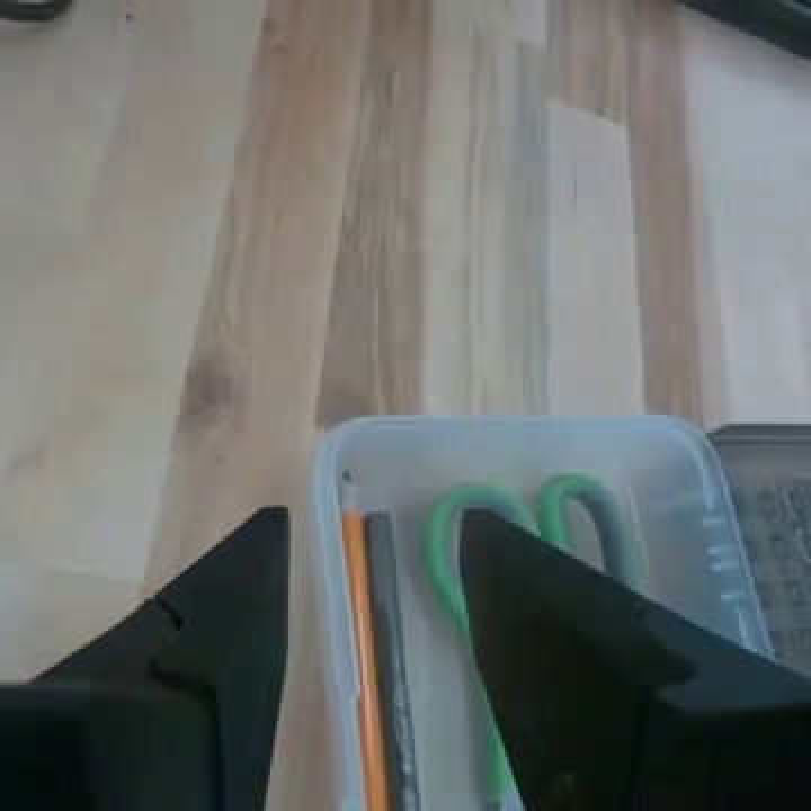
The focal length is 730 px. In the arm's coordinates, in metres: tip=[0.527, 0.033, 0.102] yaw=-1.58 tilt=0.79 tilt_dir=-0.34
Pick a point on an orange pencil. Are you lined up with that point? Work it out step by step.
Orange pencil: pixel (359, 530)
Spot straight below the gripper: (223, 617)
Offset right in the picture ≈ 0.039 m
Offset up in the picture ≈ 0.026 m
Picture right, in the arm's axes = (cos(yaw), sin(yaw)) = (cos(-1.58), sin(-1.58)) = (-0.009, -1.000)
Picture up, in the arm's axes = (-sin(yaw), cos(yaw)) = (1.000, -0.009)
Move = offset right × picture right + offset up × picture up = 0.039 × (-0.009, -1.000) + 0.026 × (1.000, -0.009) = (0.026, -0.039) m
Goal = tip + move = (0.527, 0.033) + (0.026, -0.039) = (0.553, -0.006) m
Distance to move = √(0.026² + (-0.039)²) = 0.047 m
Lined up (within 0.02 m)? 0.047 ≥ 0.02, so no
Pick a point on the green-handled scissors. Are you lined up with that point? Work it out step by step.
Green-handled scissors: pixel (568, 487)
Spot straight below the gripper: (223, 617)
Offset right in the picture ≈ 0.110 m
Offset up in the picture ≈ 0.044 m
Picture right, in the arm's axes = (cos(yaw), sin(yaw)) = (cos(-1.58), sin(-1.58)) = (-0.009, -1.000)
Picture up, in the arm's axes = (-sin(yaw), cos(yaw)) = (1.000, -0.009)
Move = offset right × picture right + offset up × picture up = 0.110 × (-0.009, -1.000) + 0.044 × (1.000, -0.009) = (0.043, -0.110) m
Goal = tip + move = (0.527, 0.033) + (0.043, -0.110) = (0.570, -0.077) m
Distance to move = √(0.043² + (-0.110)²) = 0.118 m
Lined up (within 0.02 m)? 0.118 ≥ 0.02, so no
